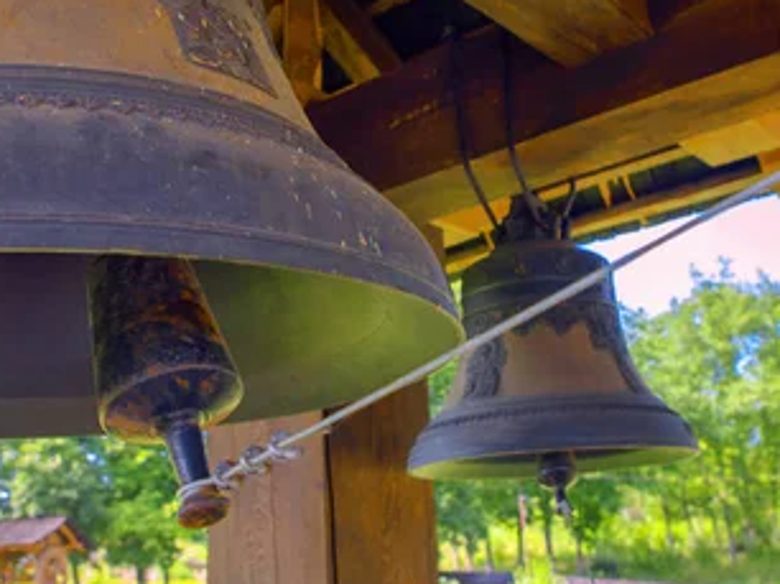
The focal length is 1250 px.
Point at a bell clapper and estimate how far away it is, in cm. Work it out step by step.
Location: (161, 368)
Edge pixels: (128, 256), (207, 524)
Size in the image = √((207 - 128)² + (524 - 256)²) = 279 px
Physical size ≈ 22.0 cm
Depth = focal length · physical size / size in the image = 1250 · 22.0 / 279 = 98.6 cm
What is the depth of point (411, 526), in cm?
213.8
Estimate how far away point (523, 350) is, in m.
1.831
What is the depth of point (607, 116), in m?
1.872
